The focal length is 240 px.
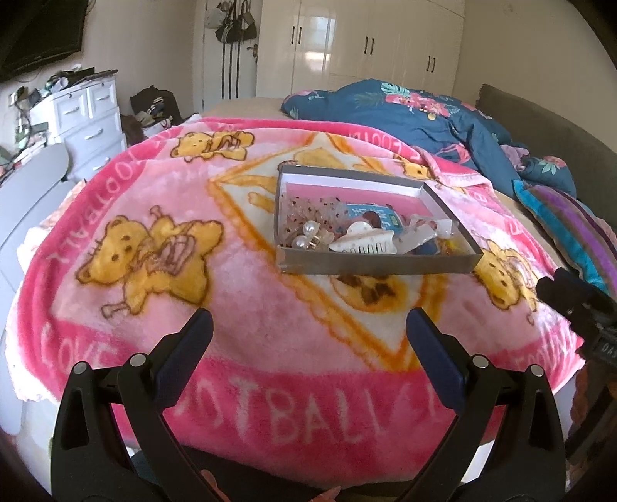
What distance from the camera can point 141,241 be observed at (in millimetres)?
272

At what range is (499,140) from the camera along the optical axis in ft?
3.094

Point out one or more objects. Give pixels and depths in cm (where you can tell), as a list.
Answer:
- blue floral duvet (417, 112): 60.2 cm
- striped pillow (571, 228)
- pink bear blanket (154, 239): 28.6 cm
- shallow grey box (378, 267): 27.5 cm
- blue card (386, 218): 38.1 cm

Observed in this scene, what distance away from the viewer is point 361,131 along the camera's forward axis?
2.037ft

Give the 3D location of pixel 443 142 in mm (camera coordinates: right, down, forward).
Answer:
(457, -350, 654)

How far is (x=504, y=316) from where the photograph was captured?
0.239 m

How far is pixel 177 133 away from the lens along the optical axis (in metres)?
0.515

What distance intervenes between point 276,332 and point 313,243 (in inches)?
4.30

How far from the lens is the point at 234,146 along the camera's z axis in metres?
0.554

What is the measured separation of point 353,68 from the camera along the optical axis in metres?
2.077

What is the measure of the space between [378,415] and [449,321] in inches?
5.69

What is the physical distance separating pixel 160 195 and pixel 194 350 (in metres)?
0.371

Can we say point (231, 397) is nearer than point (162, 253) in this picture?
Yes

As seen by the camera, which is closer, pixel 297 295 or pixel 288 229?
pixel 297 295

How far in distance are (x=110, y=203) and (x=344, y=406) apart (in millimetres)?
469

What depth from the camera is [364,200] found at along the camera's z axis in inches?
16.59

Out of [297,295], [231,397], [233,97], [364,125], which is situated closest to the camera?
[231,397]

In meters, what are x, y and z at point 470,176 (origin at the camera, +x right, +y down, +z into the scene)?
(0.484, -0.207, 0.568)
